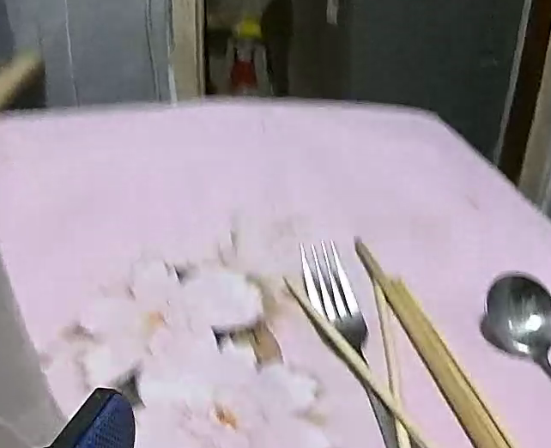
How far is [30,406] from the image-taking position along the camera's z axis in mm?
136

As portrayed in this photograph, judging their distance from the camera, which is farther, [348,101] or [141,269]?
[348,101]

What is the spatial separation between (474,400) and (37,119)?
1.522 ft

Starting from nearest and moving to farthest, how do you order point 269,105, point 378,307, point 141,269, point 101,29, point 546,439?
1. point 546,439
2. point 378,307
3. point 141,269
4. point 269,105
5. point 101,29

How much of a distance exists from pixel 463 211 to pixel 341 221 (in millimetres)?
91

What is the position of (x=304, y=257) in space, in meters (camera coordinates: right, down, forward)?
(0.017, 0.020, 0.313)

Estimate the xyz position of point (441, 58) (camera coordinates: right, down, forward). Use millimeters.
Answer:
(405, -418, 1226)

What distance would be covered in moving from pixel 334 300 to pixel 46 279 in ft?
0.556

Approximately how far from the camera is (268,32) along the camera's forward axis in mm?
1787

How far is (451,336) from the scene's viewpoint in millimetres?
255

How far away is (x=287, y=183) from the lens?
1.263 ft

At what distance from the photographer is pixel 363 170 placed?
406mm

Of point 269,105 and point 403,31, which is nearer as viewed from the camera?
point 269,105

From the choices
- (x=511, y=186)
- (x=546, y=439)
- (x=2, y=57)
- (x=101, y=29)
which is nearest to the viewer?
(x=546, y=439)

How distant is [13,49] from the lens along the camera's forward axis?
0.715 meters

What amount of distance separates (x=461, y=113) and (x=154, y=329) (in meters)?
1.245

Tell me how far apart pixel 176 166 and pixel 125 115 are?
4.64 inches

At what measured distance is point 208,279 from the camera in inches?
11.59

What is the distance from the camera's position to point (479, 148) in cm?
138.2

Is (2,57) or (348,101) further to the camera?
(348,101)

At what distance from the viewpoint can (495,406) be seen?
0.215m

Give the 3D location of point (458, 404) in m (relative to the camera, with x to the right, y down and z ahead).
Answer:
(0.081, 0.081, 0.216)

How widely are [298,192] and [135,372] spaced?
0.610 feet
